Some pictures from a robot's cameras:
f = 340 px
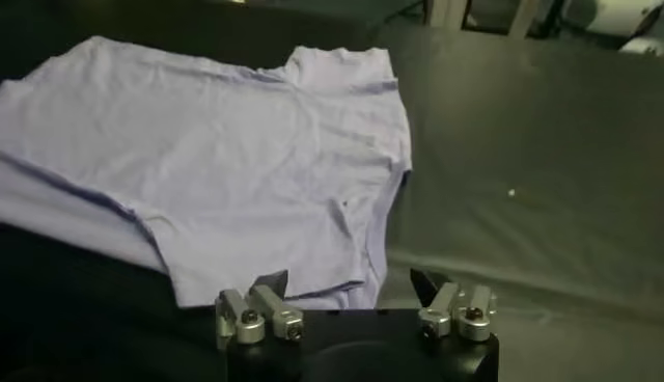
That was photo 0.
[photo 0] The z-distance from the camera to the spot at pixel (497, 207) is 407mm.
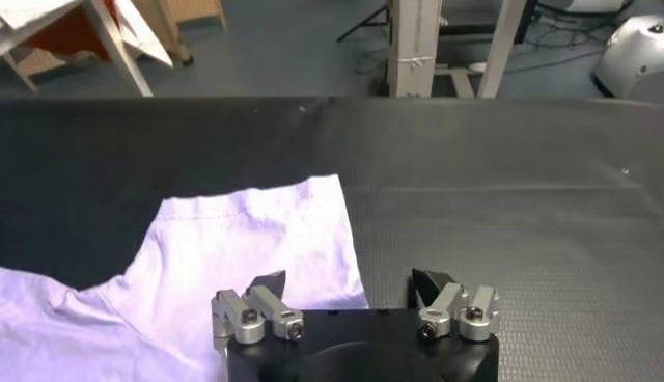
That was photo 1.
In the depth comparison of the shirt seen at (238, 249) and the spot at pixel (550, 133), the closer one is the shirt seen at (238, 249).
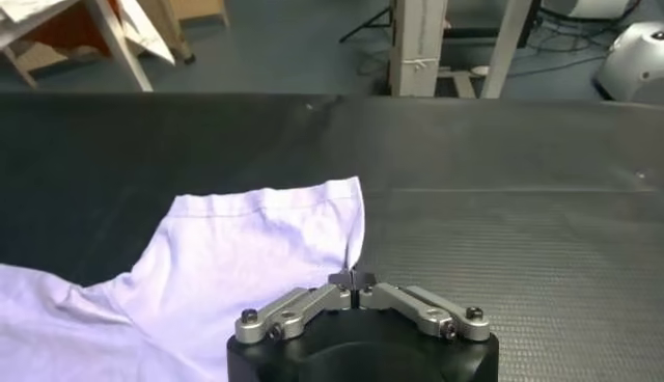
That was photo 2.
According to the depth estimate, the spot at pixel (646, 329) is 266mm from the camera.
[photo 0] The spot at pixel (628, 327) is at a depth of 300mm.
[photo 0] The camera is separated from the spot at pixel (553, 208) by 409mm.
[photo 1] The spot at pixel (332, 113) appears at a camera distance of 354mm.
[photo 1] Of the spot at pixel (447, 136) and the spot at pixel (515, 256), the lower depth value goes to the spot at pixel (515, 256).
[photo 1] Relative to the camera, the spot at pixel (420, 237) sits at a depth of 253mm.
